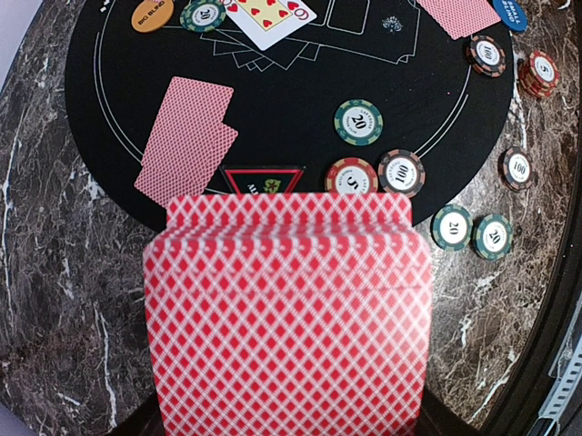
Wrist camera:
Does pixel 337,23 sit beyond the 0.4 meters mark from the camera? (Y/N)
N

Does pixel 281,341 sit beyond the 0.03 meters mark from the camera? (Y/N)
Y

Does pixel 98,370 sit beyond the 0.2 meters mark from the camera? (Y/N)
Y

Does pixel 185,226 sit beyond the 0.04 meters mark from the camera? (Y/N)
Y

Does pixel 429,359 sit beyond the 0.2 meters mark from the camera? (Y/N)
Y

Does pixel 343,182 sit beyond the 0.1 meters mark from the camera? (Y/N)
Y

